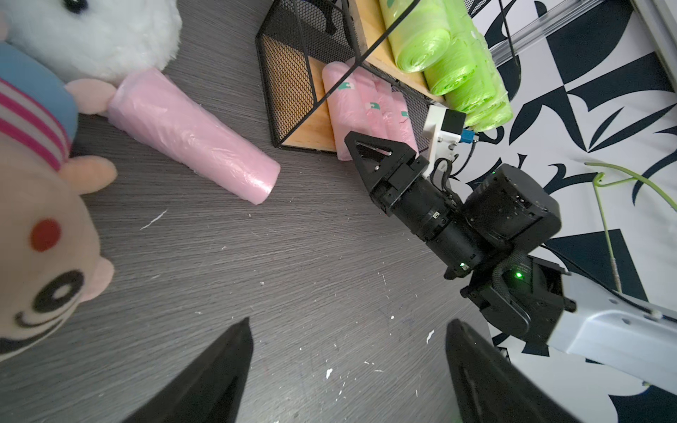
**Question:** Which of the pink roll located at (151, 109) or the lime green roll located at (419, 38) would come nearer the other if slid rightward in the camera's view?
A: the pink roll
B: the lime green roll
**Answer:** A

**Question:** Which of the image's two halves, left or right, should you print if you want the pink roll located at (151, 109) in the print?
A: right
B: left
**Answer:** B

